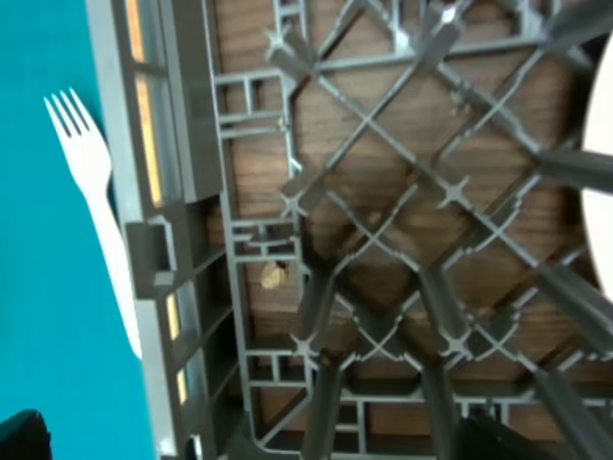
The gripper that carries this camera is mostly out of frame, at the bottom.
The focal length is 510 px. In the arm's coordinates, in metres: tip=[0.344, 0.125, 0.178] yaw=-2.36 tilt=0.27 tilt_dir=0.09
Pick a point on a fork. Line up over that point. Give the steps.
Fork: at (80, 138)
Going straight down, the gripper lands at: (325, 236)
Offset right in the picture: about -0.135 m
Offset up in the picture: about 0.048 m
Picture right, in the arm's axes = (cos(yaw), sin(yaw)) = (cos(-2.36), sin(-2.36)) = (-0.710, -0.704)
Picture up, in the arm's axes = (-sin(yaw), cos(yaw)) = (0.704, -0.710)
Move = offset right * picture right + offset up * picture up = -0.135 * (-0.710, -0.704) + 0.048 * (0.704, -0.710) = (0.130, 0.061) m
Target = tip + move = (0.344, 0.125) + (0.130, 0.061) = (0.474, 0.186) m
Length of the move = sqrt(0.130^2 + 0.061^2) = 0.144 m
Lined up before the move (within 0.02 m)? 0.144 >= 0.02, so no
